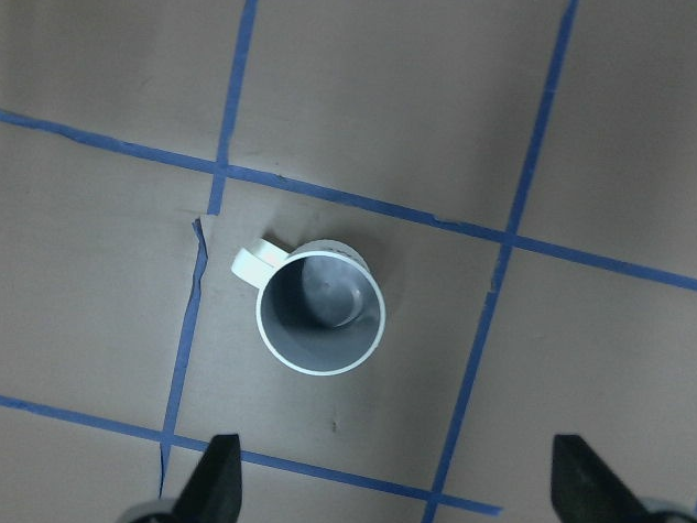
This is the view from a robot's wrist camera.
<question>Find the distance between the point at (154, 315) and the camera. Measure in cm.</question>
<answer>It's 38.9 centimeters away.</answer>
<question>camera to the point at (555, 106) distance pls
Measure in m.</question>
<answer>Roughly 0.368 meters.</answer>
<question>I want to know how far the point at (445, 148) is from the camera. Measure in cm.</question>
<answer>I'd say 37.1 centimeters.</answer>
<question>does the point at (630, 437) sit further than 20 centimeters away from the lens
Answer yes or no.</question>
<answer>Yes.</answer>
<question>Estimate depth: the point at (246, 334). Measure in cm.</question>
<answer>About 39.3 centimeters.</answer>
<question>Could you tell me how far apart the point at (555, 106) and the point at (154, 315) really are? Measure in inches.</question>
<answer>About 13.2 inches apart.</answer>
